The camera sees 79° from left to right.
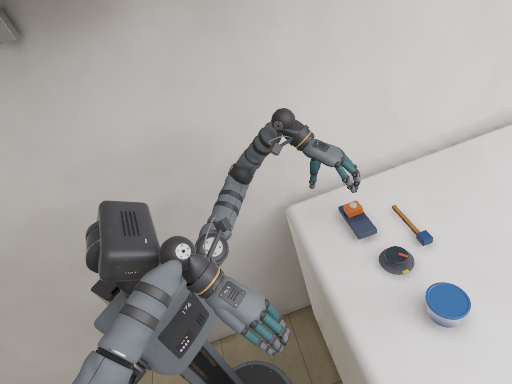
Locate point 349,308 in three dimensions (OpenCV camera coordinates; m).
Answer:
(0.277, 0.345, 0.917)

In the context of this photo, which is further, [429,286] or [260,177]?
[260,177]

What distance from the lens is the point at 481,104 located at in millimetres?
1307

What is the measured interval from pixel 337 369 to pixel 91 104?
164.1cm

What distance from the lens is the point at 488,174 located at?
45.37 inches

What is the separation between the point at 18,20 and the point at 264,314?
0.927m

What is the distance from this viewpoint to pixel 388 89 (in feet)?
3.798

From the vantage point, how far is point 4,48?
2.664 feet

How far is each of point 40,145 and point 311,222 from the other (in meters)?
0.962

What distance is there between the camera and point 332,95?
1.118 metres

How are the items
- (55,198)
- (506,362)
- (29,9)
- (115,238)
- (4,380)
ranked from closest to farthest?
(115,238)
(506,362)
(29,9)
(55,198)
(4,380)

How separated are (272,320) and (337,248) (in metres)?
0.599

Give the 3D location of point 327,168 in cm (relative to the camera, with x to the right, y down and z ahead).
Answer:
(30.4, -10.0, 131.8)

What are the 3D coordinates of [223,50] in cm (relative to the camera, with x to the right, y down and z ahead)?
(-9.9, -43.0, 94.1)

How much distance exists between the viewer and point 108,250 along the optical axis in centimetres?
51.9

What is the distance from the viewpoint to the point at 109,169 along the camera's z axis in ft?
3.562

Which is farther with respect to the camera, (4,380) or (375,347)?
(4,380)

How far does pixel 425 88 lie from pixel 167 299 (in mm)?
1206

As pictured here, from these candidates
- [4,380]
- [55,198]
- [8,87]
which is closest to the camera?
[8,87]

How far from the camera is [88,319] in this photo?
1.538 meters

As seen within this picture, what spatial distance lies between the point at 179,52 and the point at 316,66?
0.447 m

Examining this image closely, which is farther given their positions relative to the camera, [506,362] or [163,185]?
[163,185]

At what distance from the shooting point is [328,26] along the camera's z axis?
971 millimetres
